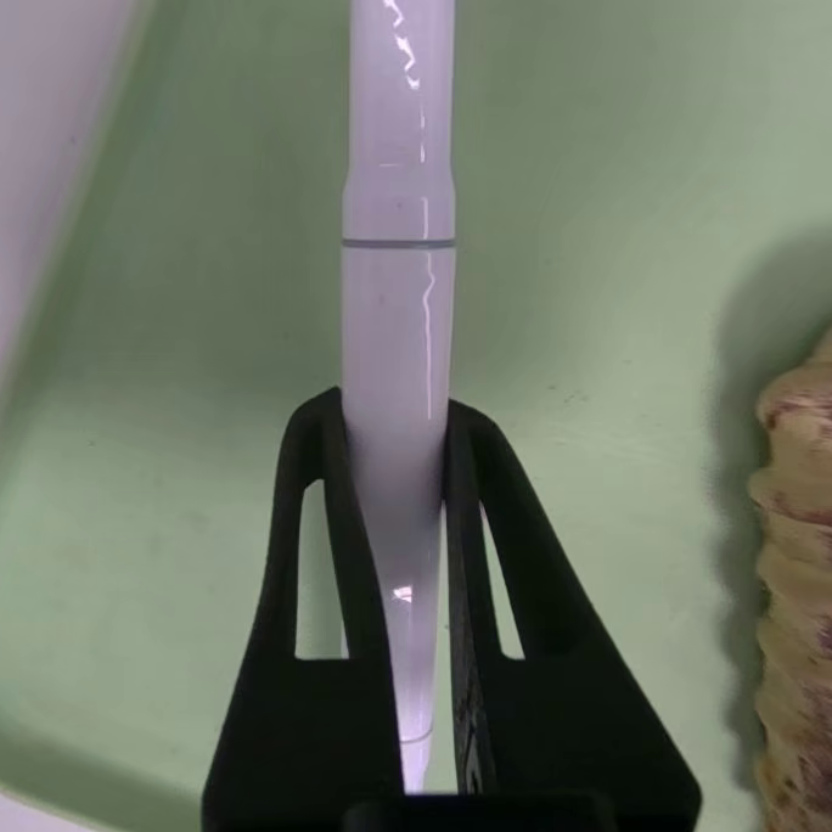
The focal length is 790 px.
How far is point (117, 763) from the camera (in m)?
0.177
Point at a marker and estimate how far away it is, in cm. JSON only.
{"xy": [397, 184], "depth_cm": 12.6}
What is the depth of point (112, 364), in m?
0.151
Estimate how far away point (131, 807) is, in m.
0.176
